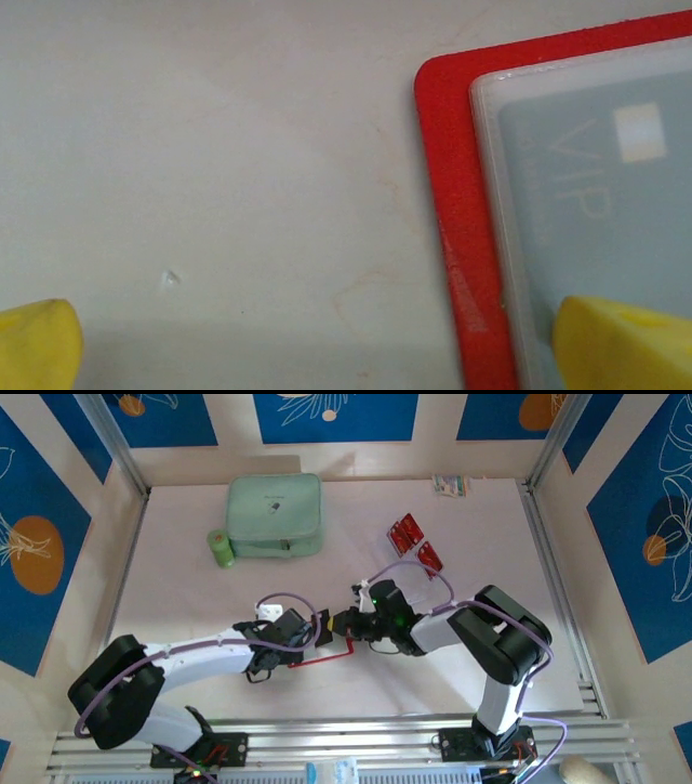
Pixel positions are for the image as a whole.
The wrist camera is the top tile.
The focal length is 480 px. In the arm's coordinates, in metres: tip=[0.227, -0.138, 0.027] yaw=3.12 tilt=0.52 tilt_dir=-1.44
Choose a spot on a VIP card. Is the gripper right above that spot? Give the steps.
VIP card: pixel (596, 184)
Spot straight below the gripper: (320, 303)
Gap right in the image: about 0.060 m
Gap up in the image: about 0.026 m
Image right, in the arm's axes = (cos(yaw), sin(yaw)) = (cos(3.12), sin(3.12)) = (-1.000, 0.022)
Image up, in the arm's axes = (-sin(yaw), cos(yaw)) = (-0.022, -1.000)
Move = gap right * image right + gap up * image up = 0.060 * (-1.000, 0.022) + 0.026 * (-0.022, -1.000) = (-0.061, -0.025) m
Goal = tip + move = (0.227, -0.138) + (-0.061, -0.025) = (0.166, -0.163) m
Length of the move = sqrt((-0.061)^2 + (-0.025)^2) = 0.066 m
Lined up (within 0.02 m)? 0.066 >= 0.02, so no
